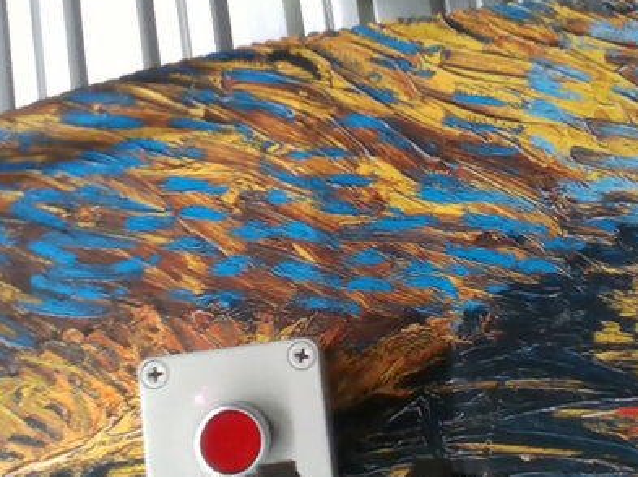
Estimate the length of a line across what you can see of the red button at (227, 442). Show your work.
Physical size ≈ 2.4 cm
Endpoints: (200, 442), (263, 442)
Apparent size = 263 - 200 = 63 px
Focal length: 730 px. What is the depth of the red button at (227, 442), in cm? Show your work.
Distance from the camera = focal length · physical size / apparent size = 730 · 2.4 / 63 = 27.8 cm
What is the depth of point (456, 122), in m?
0.397
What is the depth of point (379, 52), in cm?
39.9
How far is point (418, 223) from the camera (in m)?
0.390
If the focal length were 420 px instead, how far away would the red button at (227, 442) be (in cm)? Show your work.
Distance from the camera = focal length · physical size / apparent size = 420 · 2.4 / 63 = 16.0 cm
